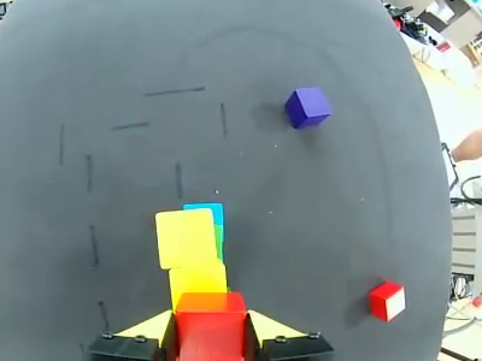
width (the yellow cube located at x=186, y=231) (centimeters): 3.0
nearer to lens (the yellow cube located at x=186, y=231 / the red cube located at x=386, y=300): yellow cube
